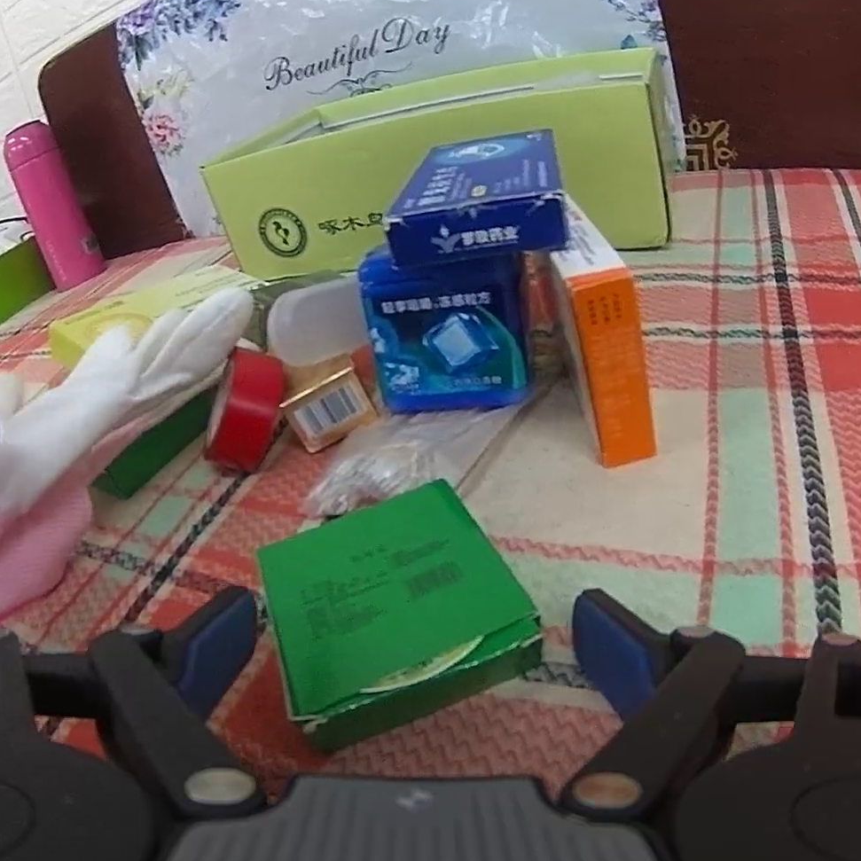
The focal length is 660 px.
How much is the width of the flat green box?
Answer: The span of the flat green box from edge to edge is 6.1 cm.
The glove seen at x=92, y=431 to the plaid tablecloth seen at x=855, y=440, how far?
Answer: From the glove to the plaid tablecloth it is 25.8 cm.
